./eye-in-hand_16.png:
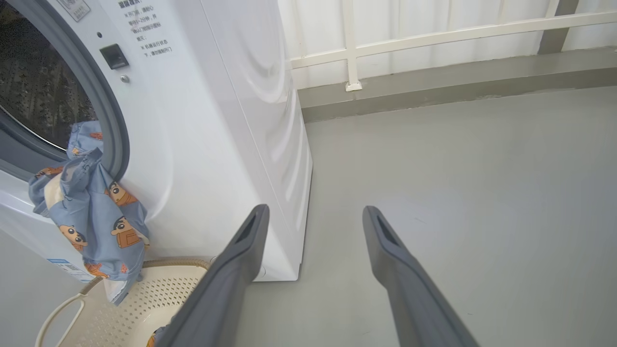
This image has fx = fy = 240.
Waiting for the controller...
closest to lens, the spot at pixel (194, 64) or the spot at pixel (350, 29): The spot at pixel (194, 64)
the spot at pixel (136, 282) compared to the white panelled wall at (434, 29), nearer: The spot at pixel (136, 282)
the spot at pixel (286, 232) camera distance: 39.6 centimetres
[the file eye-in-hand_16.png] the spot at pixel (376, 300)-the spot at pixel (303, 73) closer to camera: The spot at pixel (376, 300)
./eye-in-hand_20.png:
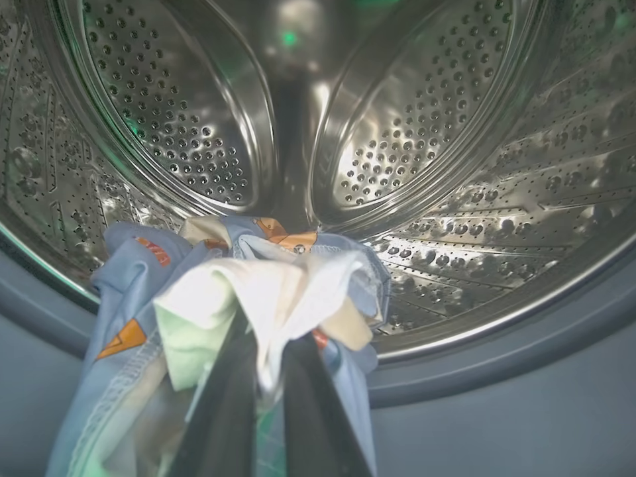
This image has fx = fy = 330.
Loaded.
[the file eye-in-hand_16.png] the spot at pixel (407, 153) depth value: 66.0 centimetres
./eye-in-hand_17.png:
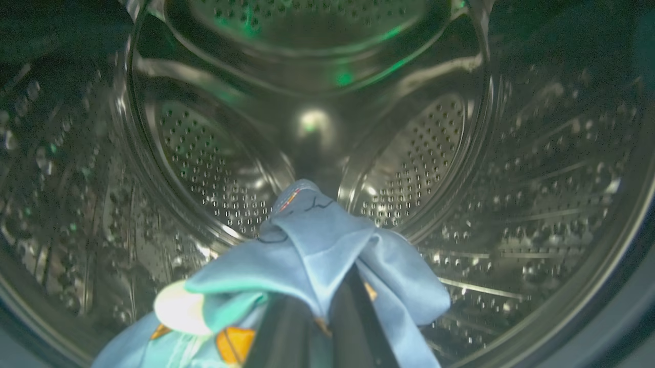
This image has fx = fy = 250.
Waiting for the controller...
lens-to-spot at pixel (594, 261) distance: 14.1 centimetres
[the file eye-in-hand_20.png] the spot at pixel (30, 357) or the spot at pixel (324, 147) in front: The spot at pixel (30, 357)
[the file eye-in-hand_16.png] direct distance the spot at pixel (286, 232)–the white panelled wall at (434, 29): 84.2 centimetres
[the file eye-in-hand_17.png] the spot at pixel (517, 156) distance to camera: 30.4 centimetres
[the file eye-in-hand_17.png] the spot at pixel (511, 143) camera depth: 31.1 centimetres
